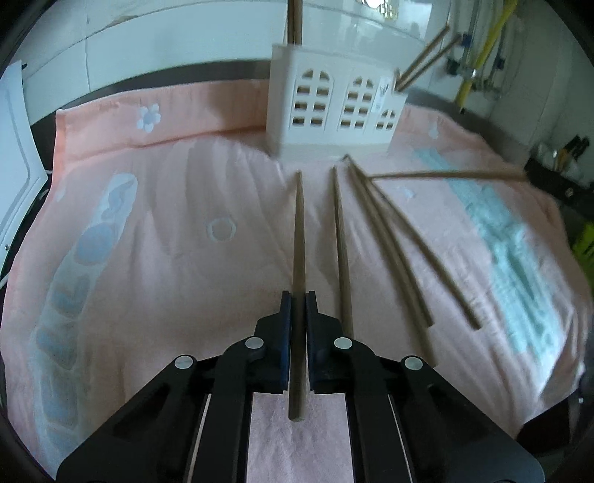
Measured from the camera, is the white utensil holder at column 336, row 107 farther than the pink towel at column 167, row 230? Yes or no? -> Yes
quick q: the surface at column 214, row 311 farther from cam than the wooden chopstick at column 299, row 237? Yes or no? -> No
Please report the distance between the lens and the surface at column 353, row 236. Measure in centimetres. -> 20.0 centimetres
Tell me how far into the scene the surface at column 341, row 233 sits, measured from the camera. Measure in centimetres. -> 19.8 centimetres
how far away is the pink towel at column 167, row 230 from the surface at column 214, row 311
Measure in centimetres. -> 9.0 centimetres
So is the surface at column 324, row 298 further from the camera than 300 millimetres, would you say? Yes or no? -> No
